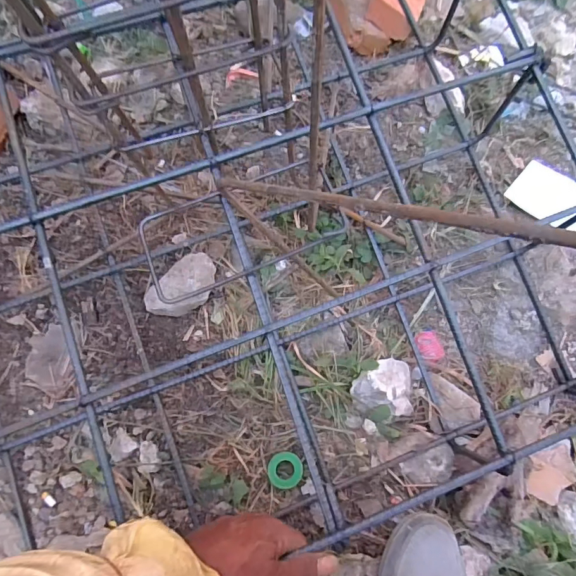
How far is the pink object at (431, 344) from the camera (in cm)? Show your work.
Edges: (422, 331), (437, 362)
True span ≈ 5.0 cm
Span in pixels = √((437 − 422)² + (362 − 331)²) = 34 px
Focal length ≈ 430 px
Distance from the camera = focal length × true span ÷ span in pixels = 430 × 5.0 ÷ 34 = 63.2 cm
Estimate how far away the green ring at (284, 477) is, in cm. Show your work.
Edges: (284, 451), (284, 490)
True span ≈ 5.1 cm
Span in pixels = 490 − 451 = 39 px
Distance from the camera = focal length × true span ÷ span in pixels = 430 × 5.1 ÷ 39 = 56.2 cm
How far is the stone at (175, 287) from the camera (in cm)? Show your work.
Edges: (148, 312), (211, 259)
True span ≈ 11.7 cm
Span in pixels = √((211 − 148)² + (312 − 259)²) = 82 px
Distance from the camera = focal length × true span ÷ span in pixels = 430 × 11.7 ÷ 82 = 61.4 cm
